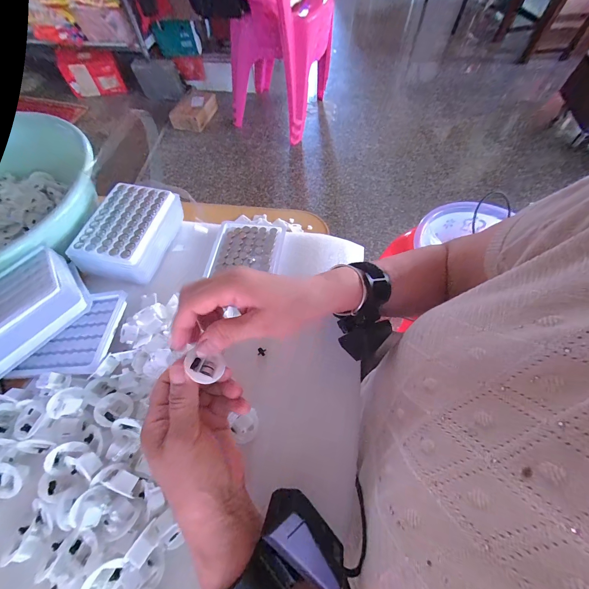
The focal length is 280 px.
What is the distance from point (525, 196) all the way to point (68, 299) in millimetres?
1955

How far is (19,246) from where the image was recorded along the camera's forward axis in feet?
1.051

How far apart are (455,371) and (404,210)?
1.382 m

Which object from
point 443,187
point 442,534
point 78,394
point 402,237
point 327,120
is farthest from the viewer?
point 327,120

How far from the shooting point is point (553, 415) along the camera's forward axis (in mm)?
148

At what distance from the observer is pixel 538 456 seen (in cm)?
14.5

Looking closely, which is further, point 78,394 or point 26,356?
point 26,356

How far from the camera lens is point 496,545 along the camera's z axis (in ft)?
0.444

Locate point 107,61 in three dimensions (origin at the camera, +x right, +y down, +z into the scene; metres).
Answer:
(-1.189, -1.481, 1.762)

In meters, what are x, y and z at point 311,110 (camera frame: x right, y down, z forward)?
(0.117, -1.240, 1.864)

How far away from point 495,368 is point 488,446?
0.159ft

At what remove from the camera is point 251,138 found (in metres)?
1.713

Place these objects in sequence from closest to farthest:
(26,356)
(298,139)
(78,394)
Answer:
1. (78,394)
2. (26,356)
3. (298,139)

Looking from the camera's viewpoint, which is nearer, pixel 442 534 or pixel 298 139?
pixel 442 534

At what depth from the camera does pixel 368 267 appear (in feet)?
0.950

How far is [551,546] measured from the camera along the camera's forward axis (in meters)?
0.121

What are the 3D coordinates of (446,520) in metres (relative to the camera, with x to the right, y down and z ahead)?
(0.086, 0.129, 0.156)

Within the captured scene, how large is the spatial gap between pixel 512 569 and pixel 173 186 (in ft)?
5.763

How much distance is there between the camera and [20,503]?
0.845 ft

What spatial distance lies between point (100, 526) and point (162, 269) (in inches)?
10.54

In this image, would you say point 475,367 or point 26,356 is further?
point 26,356

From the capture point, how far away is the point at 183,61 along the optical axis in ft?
6.219

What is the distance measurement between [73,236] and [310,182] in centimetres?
132.1
